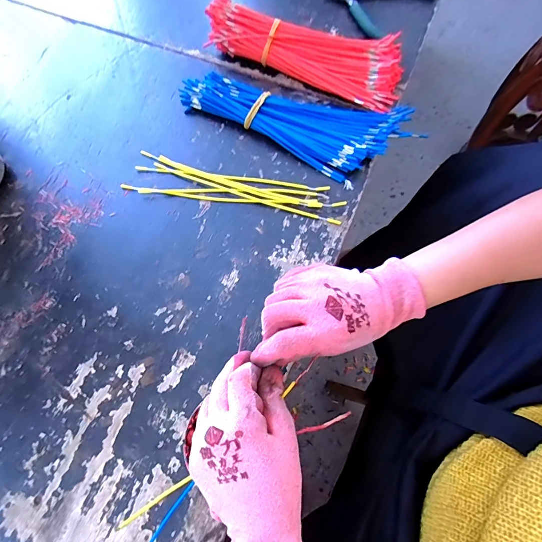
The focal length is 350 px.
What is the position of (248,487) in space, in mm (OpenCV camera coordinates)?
(-15, 145, 218)

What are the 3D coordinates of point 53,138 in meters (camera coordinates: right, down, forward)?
(-0.277, -0.167, 0.441)

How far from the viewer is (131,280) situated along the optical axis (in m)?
0.368

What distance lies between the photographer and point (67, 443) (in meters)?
0.302

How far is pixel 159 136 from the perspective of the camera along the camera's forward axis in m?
0.439

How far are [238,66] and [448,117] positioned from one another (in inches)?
36.51

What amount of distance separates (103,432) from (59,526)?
0.083 meters

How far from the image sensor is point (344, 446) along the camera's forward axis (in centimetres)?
80.3

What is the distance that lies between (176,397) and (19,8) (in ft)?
1.969

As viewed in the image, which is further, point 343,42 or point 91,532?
point 343,42

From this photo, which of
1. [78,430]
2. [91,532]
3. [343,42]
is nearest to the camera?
[91,532]

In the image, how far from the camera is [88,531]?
0.273 metres

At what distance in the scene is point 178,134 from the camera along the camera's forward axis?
1.447ft

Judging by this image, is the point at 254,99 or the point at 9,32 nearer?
the point at 254,99

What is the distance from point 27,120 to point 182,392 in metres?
0.411

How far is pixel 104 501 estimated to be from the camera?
28.2 centimetres

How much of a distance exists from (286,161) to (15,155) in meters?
0.342

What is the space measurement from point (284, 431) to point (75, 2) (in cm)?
64.8

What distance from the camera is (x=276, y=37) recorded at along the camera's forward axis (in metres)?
0.454

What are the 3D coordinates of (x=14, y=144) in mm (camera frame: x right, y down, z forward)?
(-329, -160, 440)

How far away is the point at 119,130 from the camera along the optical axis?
17.56 inches

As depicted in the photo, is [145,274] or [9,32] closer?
[145,274]

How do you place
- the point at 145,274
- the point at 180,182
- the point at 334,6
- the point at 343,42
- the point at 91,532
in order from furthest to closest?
the point at 334,6
the point at 343,42
the point at 180,182
the point at 145,274
the point at 91,532
